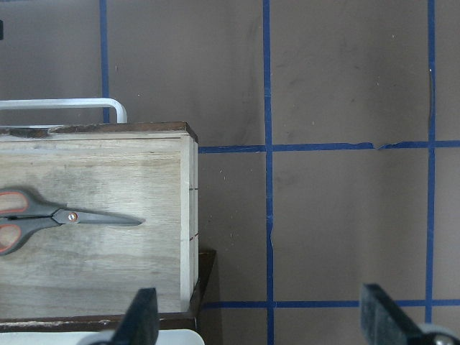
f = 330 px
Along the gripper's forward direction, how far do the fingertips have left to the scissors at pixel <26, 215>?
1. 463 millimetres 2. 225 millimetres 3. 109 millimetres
2.
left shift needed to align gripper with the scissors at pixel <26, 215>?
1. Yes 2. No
1.
